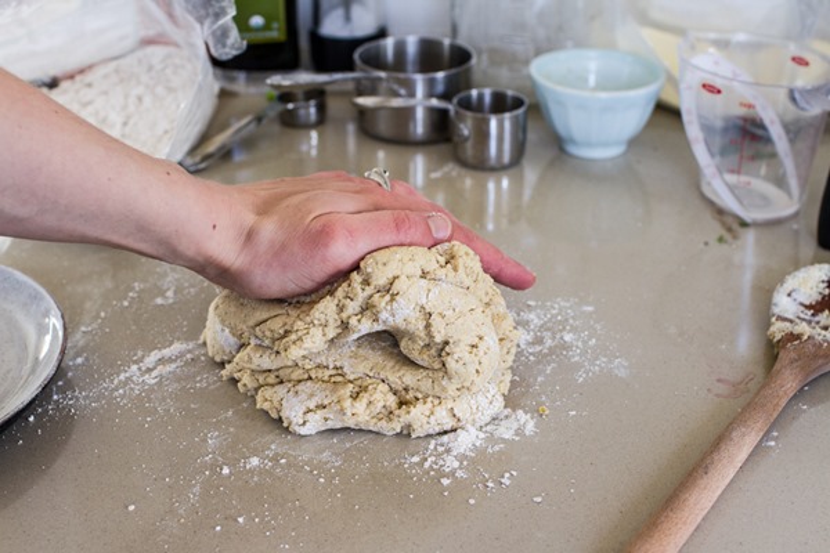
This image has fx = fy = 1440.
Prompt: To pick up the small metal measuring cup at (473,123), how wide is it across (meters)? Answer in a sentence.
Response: A grasp on the small metal measuring cup at (473,123) requires a jaw opening of about 0.06 meters.

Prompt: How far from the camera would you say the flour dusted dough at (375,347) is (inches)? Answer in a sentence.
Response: In camera coordinates, the flour dusted dough at (375,347) has a depth of 34 inches.

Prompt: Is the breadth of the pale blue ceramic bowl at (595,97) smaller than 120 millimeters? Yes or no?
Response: yes

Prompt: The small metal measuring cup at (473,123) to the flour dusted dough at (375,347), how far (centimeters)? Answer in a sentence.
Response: The distance of the small metal measuring cup at (473,123) from the flour dusted dough at (375,347) is about 30 centimeters.

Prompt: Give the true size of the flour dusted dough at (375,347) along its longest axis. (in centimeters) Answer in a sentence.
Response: Measured along its longest side, the flour dusted dough at (375,347) is about 18 centimeters.

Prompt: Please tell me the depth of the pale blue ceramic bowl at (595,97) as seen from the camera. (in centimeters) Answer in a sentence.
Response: The pale blue ceramic bowl at (595,97) sits 109 centimeters from the camera.

